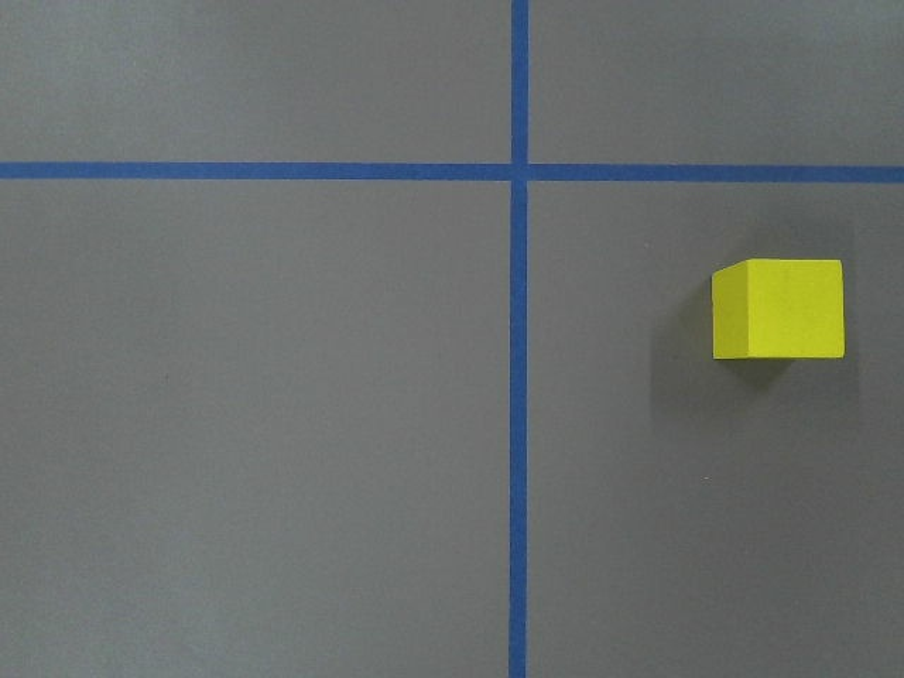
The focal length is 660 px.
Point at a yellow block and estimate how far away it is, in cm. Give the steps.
Pixel: (777, 307)
Edge pixels: (778, 260), (778, 358)
Apparent size = 358 - 260 = 98 px
Real size ≈ 5.0 cm
Depth = focal length × real size / apparent size = 660 × 5.0 / 98 = 33.7 cm
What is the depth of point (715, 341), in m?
0.38
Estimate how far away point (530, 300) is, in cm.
38.4
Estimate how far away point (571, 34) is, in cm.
38.9
